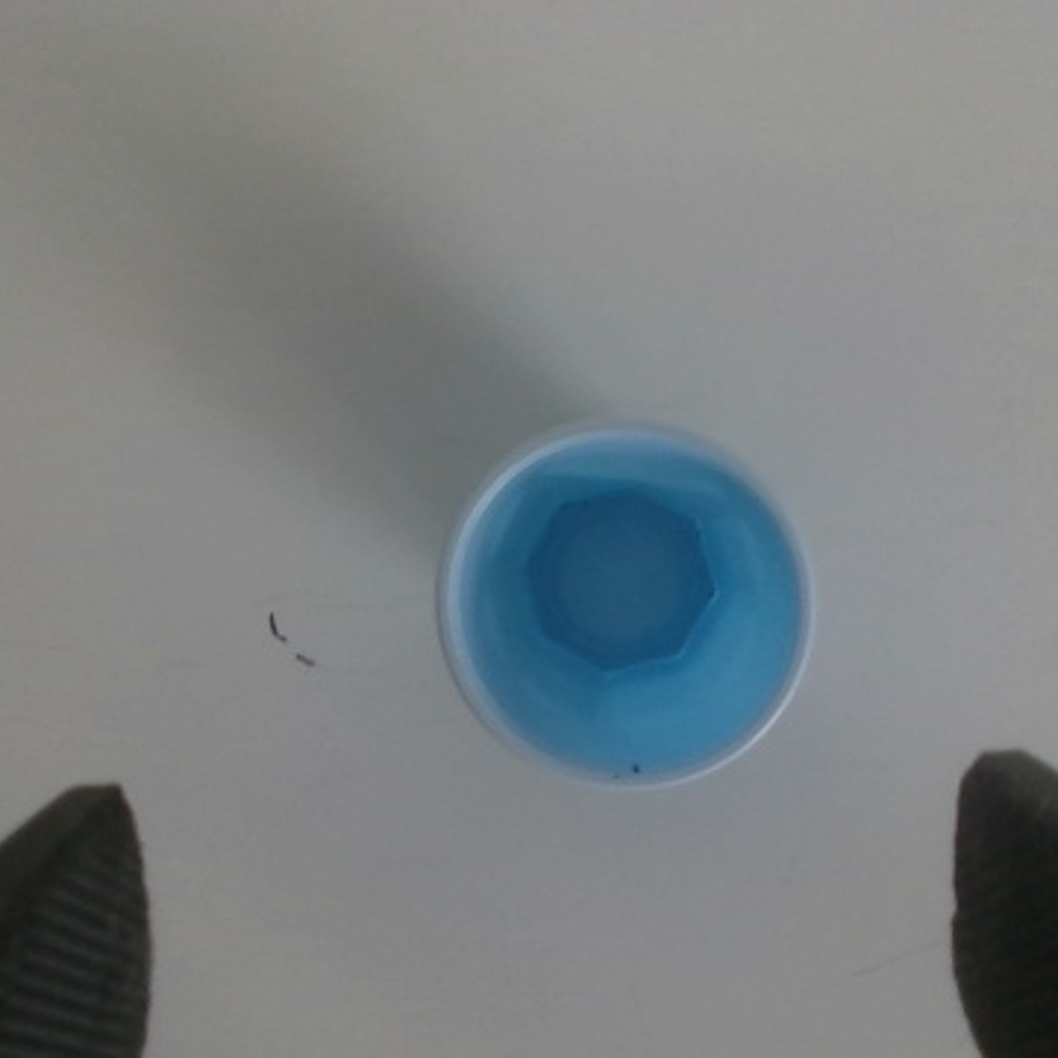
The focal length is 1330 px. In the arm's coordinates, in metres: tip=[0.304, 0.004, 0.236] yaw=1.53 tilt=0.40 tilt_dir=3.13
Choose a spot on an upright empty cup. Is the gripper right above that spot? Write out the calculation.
Upright empty cup: at (624, 606)
Where the gripper would land: (552, 682)
Offset right in the picture: about 0.018 m
Offset up in the picture: about 0.019 m
Picture right, in the arm's axes = (cos(yaw), sin(yaw)) = (cos(1.53), sin(1.53)) = (0.041, 0.999)
Picture up, in the arm's axes = (-sin(yaw), cos(yaw)) = (-0.999, 0.041)
Move = offset right * picture right + offset up * picture up = 0.018 * (0.041, 0.999) + 0.019 * (-0.999, 0.041) = (-0.018, 0.019) m
Target = tip + move = (0.304, 0.004) + (-0.018, 0.019) = (0.286, 0.023) m
Length of the move = sqrt((-0.018)^2 + 0.019^2) = 0.026 m
Lined up (within 0.02 m)? 0.026 >= 0.02, so no
